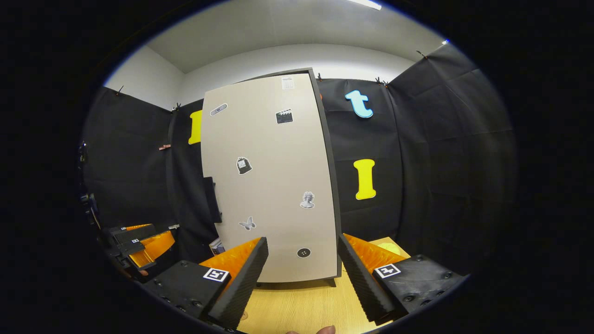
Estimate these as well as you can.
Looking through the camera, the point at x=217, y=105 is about 32.7 cm away.
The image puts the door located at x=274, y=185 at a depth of 32.5 cm.
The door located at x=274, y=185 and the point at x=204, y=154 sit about 20.9 cm from each other.
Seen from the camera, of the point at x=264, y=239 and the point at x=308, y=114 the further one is the point at x=308, y=114.
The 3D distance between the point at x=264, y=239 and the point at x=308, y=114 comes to 30.4 cm.
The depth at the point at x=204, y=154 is 33.1 cm.
